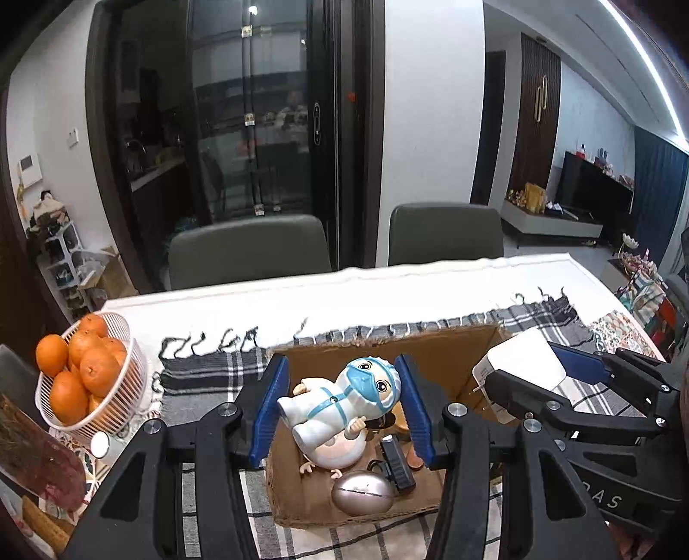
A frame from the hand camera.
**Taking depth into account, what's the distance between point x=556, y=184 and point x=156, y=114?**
477.3 cm

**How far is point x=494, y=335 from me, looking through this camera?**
24.7 cm

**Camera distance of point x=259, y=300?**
50.2 cm

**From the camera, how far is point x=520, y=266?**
61.4 cm

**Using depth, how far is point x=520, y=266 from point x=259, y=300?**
67.4 cm

